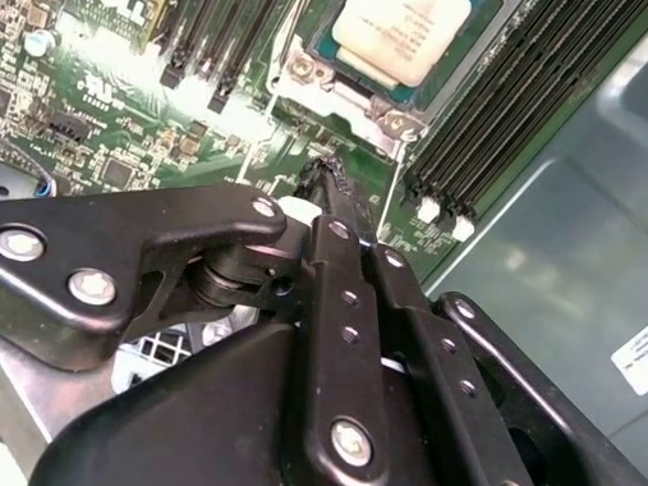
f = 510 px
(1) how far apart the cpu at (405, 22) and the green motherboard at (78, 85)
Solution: 13.8 cm
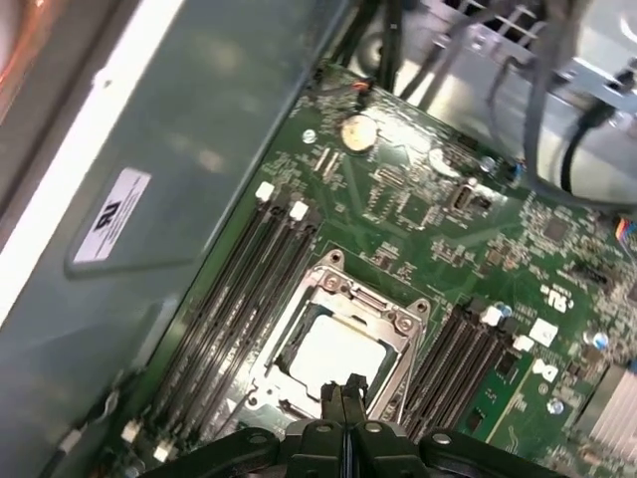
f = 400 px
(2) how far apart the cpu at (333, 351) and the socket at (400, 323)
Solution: 4.0 cm
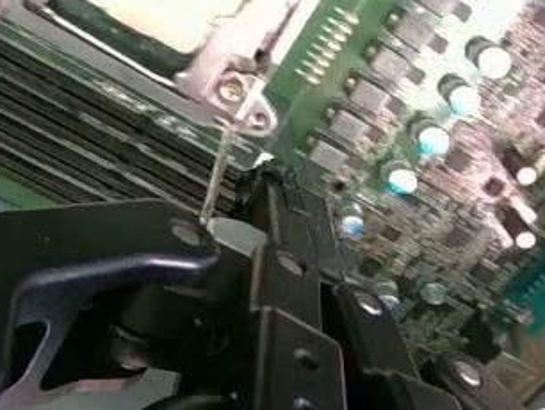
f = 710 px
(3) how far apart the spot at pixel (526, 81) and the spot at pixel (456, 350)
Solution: 9.8 cm
